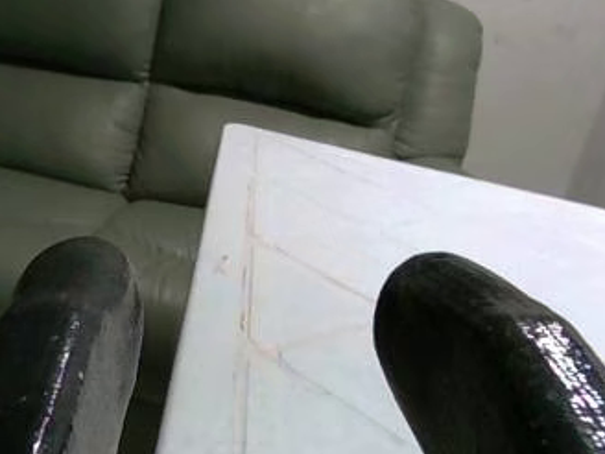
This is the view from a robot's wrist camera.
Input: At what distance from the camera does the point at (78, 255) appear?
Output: 0.09 m.
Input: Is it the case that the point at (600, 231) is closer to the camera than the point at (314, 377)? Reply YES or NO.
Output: NO.
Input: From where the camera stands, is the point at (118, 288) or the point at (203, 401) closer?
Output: The point at (118, 288).
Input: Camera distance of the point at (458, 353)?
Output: 0.08 m.
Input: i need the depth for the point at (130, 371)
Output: 0.10 m.
